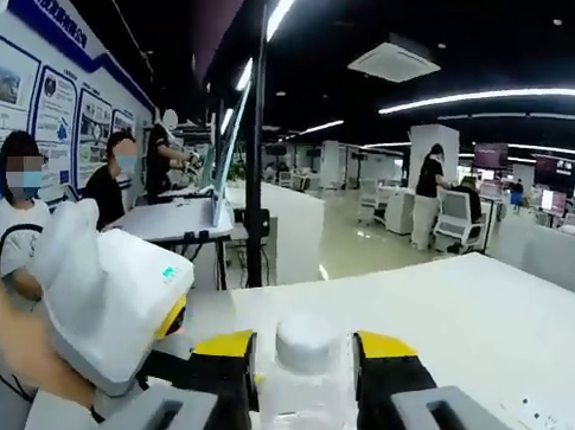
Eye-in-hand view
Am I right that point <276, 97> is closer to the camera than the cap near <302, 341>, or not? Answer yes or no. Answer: no
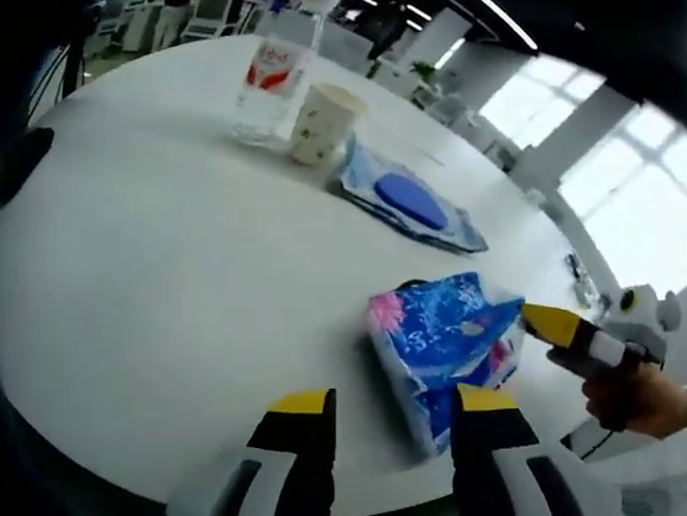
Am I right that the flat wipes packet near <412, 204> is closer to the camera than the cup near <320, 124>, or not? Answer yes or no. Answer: no
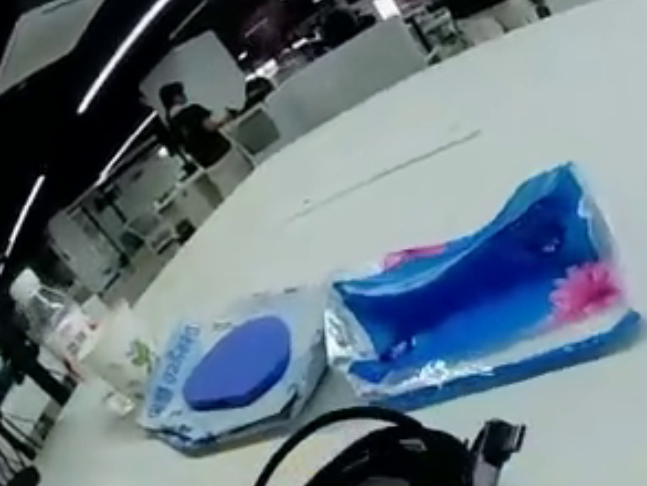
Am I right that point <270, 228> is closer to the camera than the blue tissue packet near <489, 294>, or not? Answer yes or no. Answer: no
